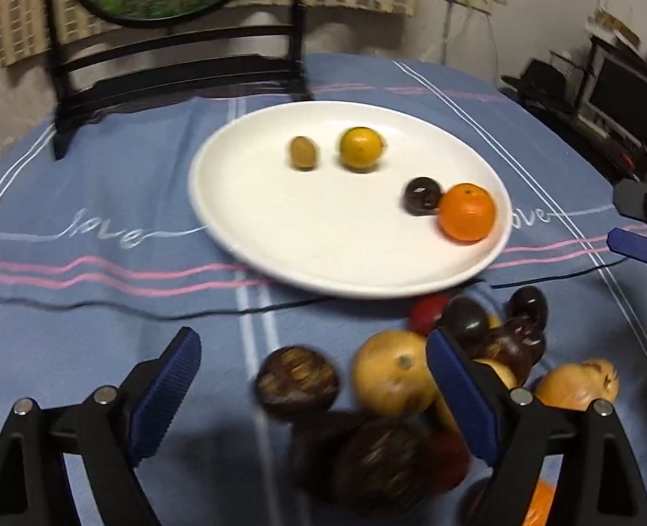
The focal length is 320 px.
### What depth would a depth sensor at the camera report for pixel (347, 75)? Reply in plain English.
Its depth is about 18.0 in.

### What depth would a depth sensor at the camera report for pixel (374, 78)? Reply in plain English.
Its depth is about 18.0 in.

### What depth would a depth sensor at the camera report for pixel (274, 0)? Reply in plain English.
Its depth is about 28.5 in.

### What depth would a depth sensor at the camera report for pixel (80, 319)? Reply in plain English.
Its depth is about 6.2 in.

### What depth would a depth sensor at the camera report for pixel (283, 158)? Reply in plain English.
Its depth is about 11.1 in.

